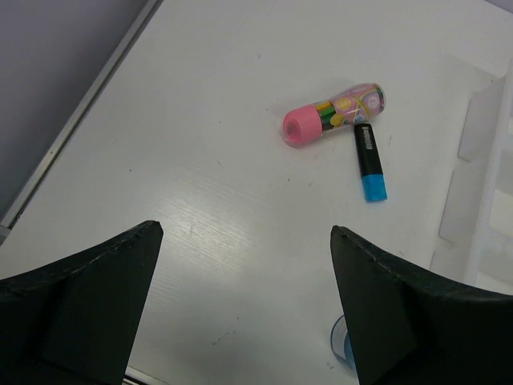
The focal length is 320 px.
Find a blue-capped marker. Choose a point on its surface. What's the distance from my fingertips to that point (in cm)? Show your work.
Where the fingertips would meet: at (243, 230), depth: about 14.9 cm
Blue-capped marker: at (370, 162), depth: about 40.1 cm
Forward = object depth - fingertip depth = 40.1 - 14.9 = 25.2 cm
Right of the fingertips: about 15.2 cm
Down from the fingertips: about -5.9 cm
Total distance = sqrt(forward^2 + right^2 + down^2) = sqrt(25.2^2 + 15.2^2 + (-5.9)^2) = 30.0 cm
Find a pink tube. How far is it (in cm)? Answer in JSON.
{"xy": [333, 112], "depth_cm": 38.1}
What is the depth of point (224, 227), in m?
0.37
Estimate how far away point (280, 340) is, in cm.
35.3
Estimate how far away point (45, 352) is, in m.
0.07
